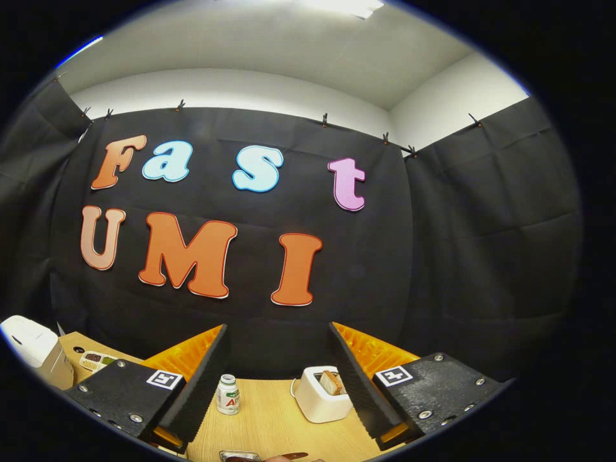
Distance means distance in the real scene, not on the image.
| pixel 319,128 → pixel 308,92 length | 37.1 in |
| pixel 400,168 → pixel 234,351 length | 51.8 in |
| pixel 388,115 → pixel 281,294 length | 100.5 in |
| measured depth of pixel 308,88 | 58.5 in |
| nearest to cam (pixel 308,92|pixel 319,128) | pixel 319,128 |
